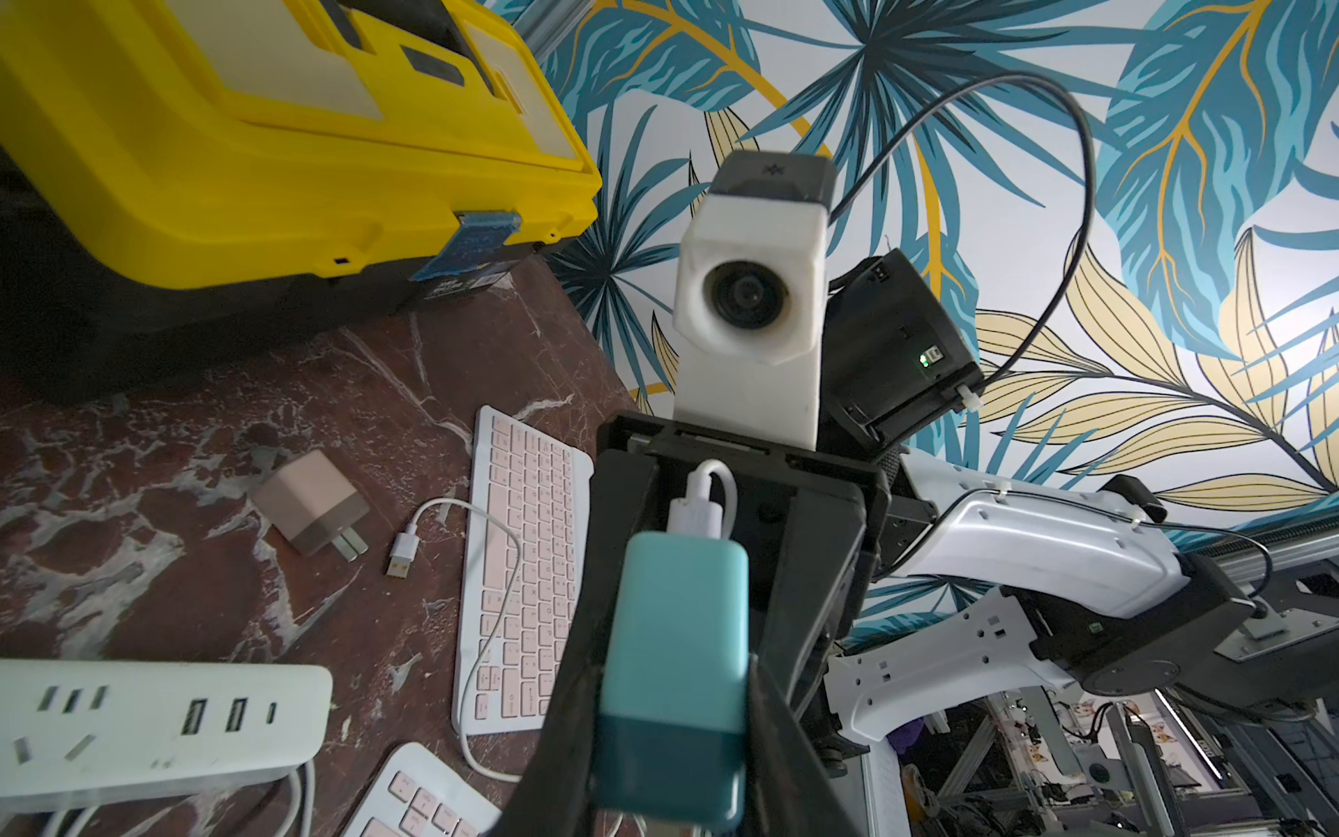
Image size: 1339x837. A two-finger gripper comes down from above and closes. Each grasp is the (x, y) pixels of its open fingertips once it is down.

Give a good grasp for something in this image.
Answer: [[245, 453], [352, 563]]

